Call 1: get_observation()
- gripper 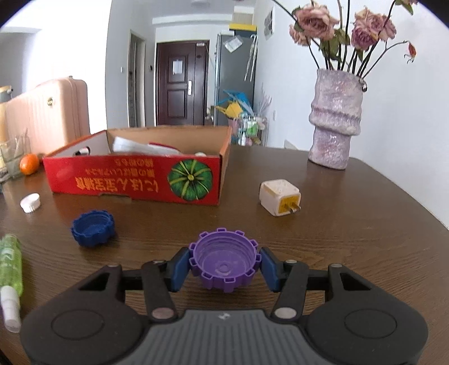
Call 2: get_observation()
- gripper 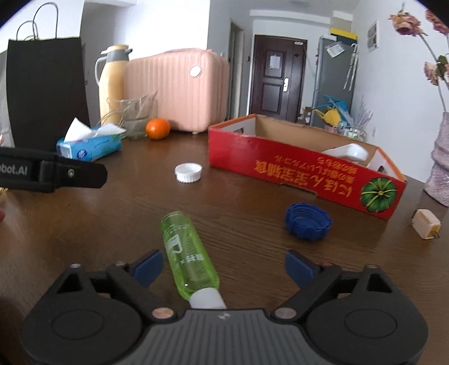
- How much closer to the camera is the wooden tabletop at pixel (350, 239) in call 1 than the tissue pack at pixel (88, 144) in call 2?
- 12.1 cm
